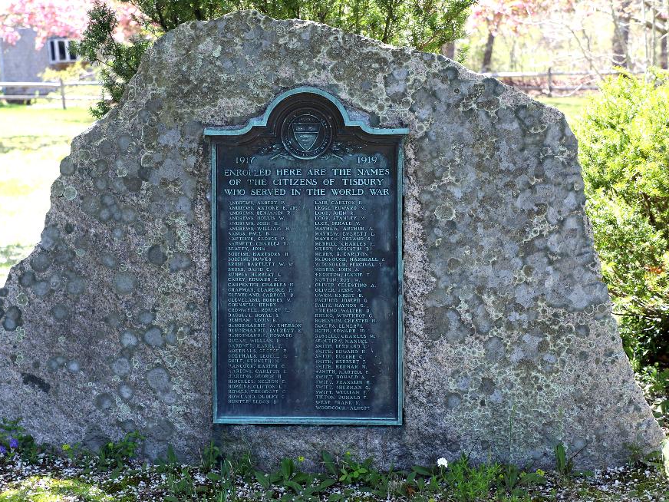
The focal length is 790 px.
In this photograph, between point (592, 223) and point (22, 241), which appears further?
point (22, 241)

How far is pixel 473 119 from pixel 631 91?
108 inches

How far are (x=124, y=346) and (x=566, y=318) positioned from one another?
242 centimetres

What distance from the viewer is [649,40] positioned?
1485 cm

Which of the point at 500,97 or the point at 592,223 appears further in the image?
the point at 592,223

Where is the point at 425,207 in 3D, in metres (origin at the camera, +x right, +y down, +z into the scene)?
(0.48, -0.23, 4.20)

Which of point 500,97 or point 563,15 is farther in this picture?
point 563,15

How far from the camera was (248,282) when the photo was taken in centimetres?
428

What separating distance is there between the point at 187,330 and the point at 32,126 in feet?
71.0

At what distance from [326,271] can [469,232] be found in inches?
31.0

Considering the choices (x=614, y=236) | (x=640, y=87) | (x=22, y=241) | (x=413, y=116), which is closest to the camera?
(x=413, y=116)

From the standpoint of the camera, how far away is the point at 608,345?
4.31 m

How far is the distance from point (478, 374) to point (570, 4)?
11.4m

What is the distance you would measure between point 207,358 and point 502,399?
1.63 metres

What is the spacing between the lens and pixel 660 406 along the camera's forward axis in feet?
17.2

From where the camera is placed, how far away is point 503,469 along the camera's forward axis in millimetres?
4384

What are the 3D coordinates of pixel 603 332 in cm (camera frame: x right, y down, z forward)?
(145, 44, 430)

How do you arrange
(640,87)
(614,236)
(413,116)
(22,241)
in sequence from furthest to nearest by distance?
(22,241), (640,87), (614,236), (413,116)

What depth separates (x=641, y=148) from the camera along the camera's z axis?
17.4 ft

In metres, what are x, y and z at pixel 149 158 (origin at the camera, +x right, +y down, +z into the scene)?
(-0.99, -0.50, 4.25)

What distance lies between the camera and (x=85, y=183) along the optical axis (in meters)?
4.29

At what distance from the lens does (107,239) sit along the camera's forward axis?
432cm

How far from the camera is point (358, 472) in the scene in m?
4.29
